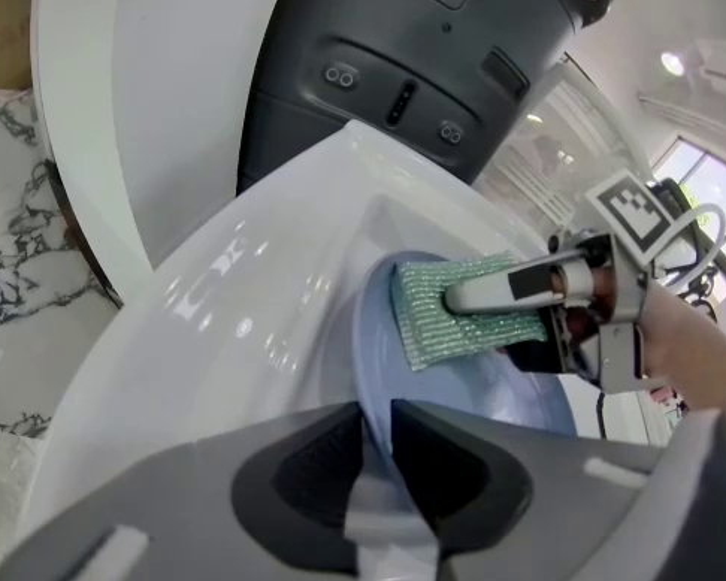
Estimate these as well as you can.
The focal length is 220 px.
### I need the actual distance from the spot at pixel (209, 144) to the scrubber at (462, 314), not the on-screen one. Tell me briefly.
Straight line: 0.403 m.

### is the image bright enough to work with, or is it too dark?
It's bright enough, with some shiny reflections on the white surface.

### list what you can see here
A blue plate, a green scrubbing pad, two grippers, a white basin, a dark grey casing, a black-and-white square marker and marble-patterned flooring.

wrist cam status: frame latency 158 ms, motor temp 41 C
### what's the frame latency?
Frame latency is 158 ms.

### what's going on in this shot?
A gripper holds the edge of a blue plate over a glossy white basin while a second gripper presses a green scrubbing pad against the plate.

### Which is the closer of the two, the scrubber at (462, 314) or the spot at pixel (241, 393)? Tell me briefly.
Should be the spot at pixel (241, 393).

